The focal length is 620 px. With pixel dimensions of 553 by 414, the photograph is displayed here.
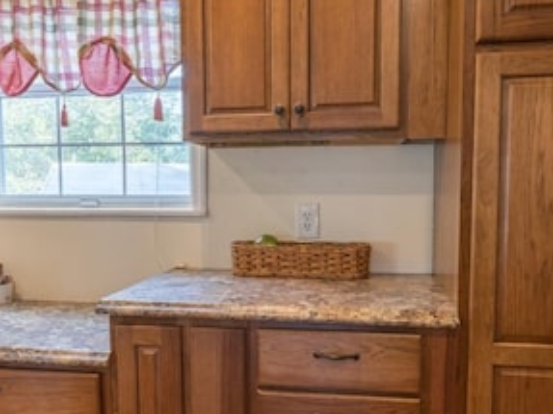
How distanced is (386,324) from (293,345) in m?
0.25

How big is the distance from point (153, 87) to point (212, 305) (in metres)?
0.90

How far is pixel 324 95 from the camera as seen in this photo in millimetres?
1855

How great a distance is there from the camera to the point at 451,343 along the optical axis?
1528mm

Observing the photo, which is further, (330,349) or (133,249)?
(133,249)

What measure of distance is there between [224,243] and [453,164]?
0.93 m

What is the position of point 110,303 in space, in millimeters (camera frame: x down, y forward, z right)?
(265, 1668, -454)

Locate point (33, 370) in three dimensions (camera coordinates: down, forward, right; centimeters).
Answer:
(48, 176, -71)

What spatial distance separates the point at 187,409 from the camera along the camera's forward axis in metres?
1.66

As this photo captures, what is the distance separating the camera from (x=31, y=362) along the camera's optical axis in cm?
175

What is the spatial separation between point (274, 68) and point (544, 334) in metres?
1.04

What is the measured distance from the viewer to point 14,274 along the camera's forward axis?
2412 millimetres

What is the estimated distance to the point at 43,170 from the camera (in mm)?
2502

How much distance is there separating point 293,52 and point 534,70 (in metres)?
0.69

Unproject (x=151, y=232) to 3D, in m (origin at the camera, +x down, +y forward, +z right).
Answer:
(0.10, 2.30, -0.47)

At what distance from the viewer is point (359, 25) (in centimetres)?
183

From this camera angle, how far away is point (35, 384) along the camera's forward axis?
1.76 meters

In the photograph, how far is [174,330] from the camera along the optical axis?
5.43 feet

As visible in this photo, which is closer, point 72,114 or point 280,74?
point 280,74

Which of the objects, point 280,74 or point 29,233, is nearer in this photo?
point 280,74

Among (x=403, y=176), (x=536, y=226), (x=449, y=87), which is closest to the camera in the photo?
(x=536, y=226)

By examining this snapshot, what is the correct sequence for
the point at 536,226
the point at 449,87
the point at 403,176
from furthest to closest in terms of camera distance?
the point at 403,176
the point at 449,87
the point at 536,226

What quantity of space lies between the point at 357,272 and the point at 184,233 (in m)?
0.67
